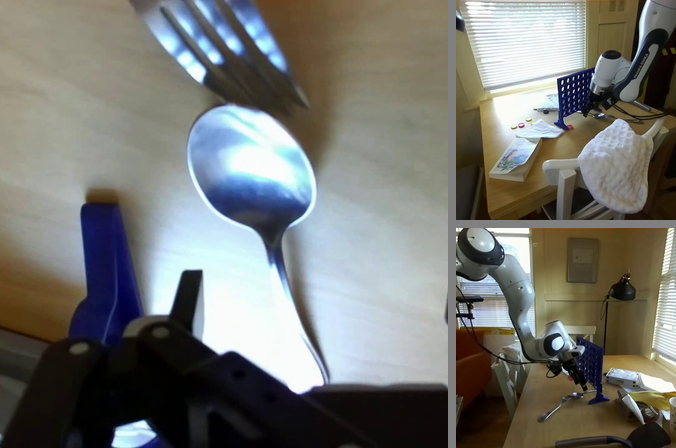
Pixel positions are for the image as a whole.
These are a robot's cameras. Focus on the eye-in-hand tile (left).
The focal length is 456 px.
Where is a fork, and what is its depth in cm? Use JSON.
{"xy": [222, 49], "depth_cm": 12.4}
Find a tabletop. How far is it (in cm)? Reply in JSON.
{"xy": [434, 186], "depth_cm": 16.2}
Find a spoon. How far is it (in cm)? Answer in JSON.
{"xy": [256, 186], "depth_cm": 16.2}
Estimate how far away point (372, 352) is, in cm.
23.5
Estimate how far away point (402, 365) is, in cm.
23.9
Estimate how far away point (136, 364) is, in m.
0.11
